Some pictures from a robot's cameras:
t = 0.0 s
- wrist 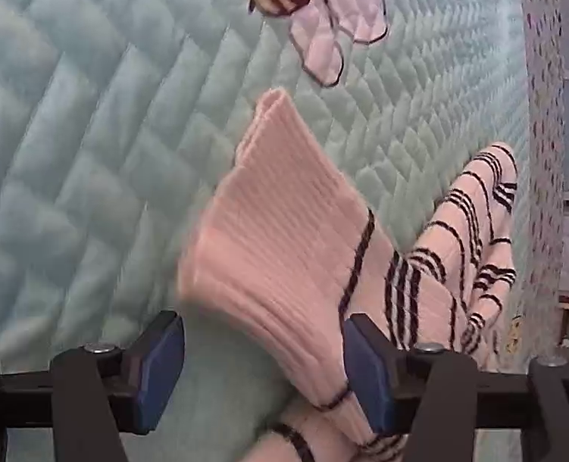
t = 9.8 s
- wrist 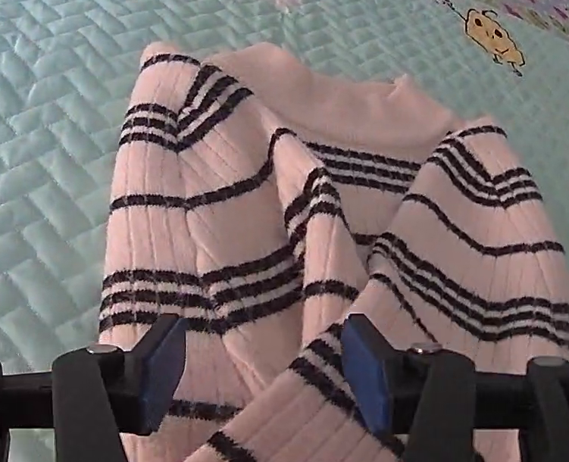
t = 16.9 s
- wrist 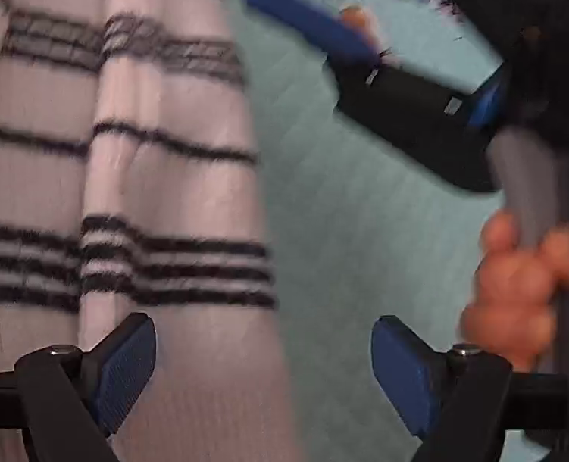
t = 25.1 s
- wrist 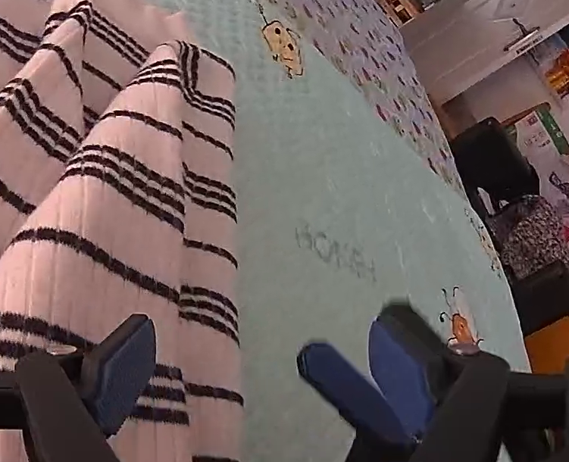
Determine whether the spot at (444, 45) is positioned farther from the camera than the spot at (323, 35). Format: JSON {"answer": true}
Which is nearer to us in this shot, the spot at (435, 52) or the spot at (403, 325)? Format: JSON {"answer": "spot at (403, 325)"}
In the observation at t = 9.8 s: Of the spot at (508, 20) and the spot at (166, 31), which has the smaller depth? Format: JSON {"answer": "spot at (166, 31)"}
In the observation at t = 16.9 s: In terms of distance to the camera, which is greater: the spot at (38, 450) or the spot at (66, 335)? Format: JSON {"answer": "spot at (66, 335)"}
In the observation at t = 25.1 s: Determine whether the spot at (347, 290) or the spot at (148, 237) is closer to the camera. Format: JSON {"answer": "spot at (148, 237)"}
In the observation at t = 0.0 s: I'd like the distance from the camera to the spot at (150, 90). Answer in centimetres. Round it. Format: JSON {"answer_cm": 16}
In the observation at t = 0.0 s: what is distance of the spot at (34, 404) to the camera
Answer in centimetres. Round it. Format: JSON {"answer_cm": 10}
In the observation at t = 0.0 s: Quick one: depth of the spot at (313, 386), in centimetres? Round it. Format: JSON {"answer_cm": 21}
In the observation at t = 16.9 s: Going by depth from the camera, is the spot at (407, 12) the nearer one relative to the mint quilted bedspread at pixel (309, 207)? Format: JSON {"answer": false}
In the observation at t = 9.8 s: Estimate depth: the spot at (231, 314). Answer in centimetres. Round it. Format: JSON {"answer_cm": 20}
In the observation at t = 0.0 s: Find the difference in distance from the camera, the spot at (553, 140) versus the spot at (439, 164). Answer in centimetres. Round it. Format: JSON {"answer_cm": 80}
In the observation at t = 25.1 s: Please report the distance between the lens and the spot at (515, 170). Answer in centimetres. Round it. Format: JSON {"answer_cm": 185}
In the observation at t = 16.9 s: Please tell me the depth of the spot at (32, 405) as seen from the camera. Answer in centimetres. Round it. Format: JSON {"answer_cm": 8}
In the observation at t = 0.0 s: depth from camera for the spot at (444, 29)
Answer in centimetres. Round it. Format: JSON {"answer_cm": 42}
